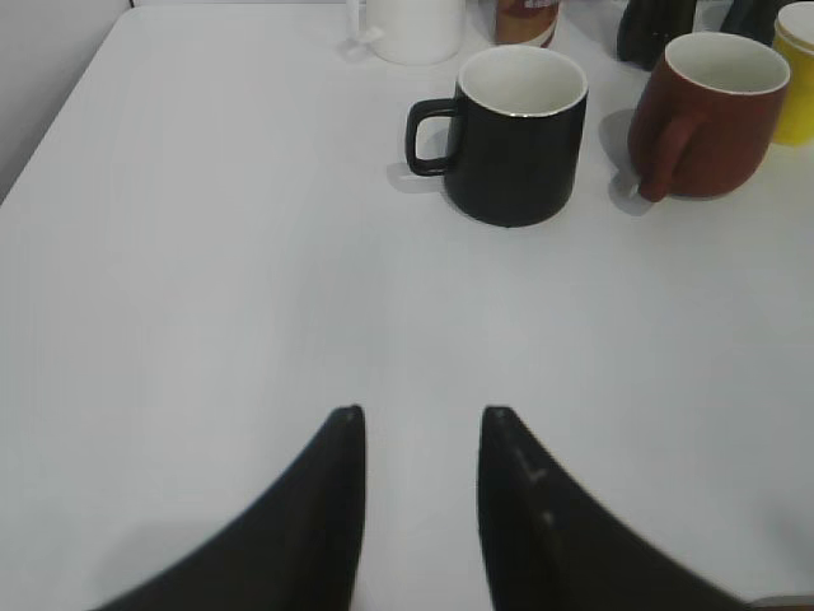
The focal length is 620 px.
So that the arms' paths don't cross, which object should the left-hand arm in the image handle, the yellow paper cup near (795, 19) or the black cup near (513, 175)?
A. the yellow paper cup
B. the black cup
Answer:
B. the black cup
If you crop this photo a little at a time from the bottom edge, which of the yellow paper cup near (795, 19) or the black cup near (513, 175) gets cut off first?
A. the black cup
B. the yellow paper cup
Answer:
A. the black cup
Suppose the robot picks up the yellow paper cup near (795, 19), then the black cup near (513, 175). Which way does its hand move between the picks, right or left?
A. right
B. left
Answer:
B. left
